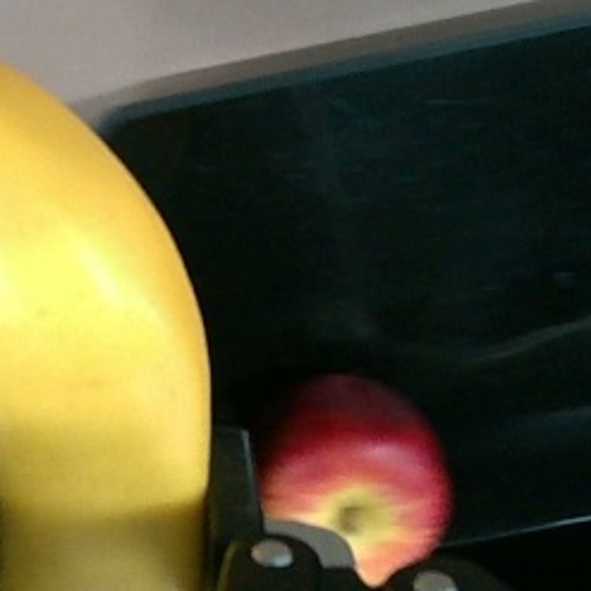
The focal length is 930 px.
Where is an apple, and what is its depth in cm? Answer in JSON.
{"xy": [350, 458], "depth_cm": 31.3}
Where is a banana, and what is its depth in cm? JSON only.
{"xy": [37, 271], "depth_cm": 12.2}
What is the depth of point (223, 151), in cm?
35.6
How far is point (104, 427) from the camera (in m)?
0.127
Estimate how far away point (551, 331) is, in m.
0.372
